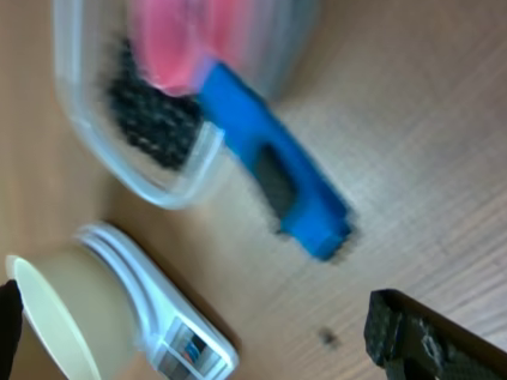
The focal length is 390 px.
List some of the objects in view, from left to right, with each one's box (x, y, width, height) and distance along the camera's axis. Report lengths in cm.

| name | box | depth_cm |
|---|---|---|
| white cup | [6, 246, 131, 134] | 33.7 |
| white device | [74, 223, 165, 157] | 39.3 |
| black granular material | [108, 38, 95, 132] | 22.9 |
| blue handled tool | [197, 61, 153, 199] | 11.4 |

